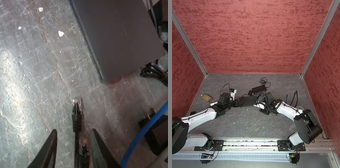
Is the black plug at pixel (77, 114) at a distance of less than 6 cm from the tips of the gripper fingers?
Yes

